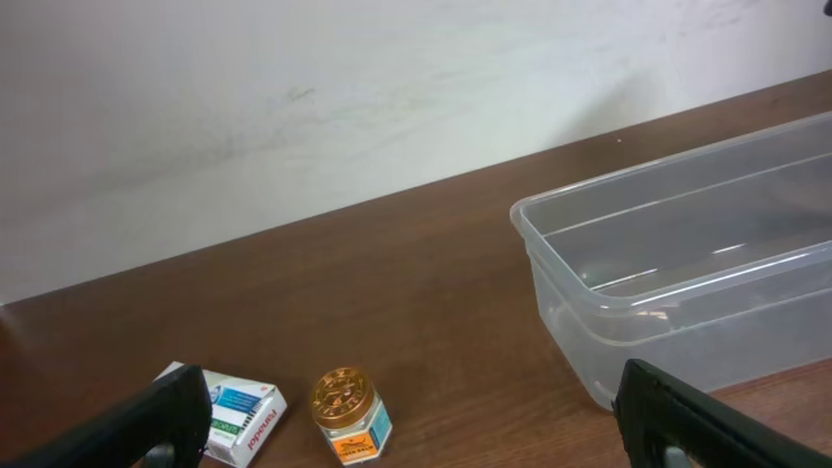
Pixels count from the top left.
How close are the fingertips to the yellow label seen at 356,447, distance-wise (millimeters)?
around 197 millimeters

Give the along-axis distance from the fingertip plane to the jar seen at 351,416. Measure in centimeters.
around 10.7 centimeters

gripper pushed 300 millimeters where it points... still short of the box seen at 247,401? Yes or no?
no

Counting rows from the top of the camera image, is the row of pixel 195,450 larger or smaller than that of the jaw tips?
larger

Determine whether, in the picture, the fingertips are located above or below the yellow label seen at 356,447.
above

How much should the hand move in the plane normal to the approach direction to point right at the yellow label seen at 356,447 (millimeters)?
37 millimeters to the left and 162 millimeters down

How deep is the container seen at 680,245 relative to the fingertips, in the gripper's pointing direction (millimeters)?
around 238 millimeters

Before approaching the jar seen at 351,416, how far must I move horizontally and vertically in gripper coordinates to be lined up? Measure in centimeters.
3.9 centimeters to the left and 13.5 centimeters down

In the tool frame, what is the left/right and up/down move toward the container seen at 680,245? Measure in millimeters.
217 millimeters to the right and 88 millimeters down

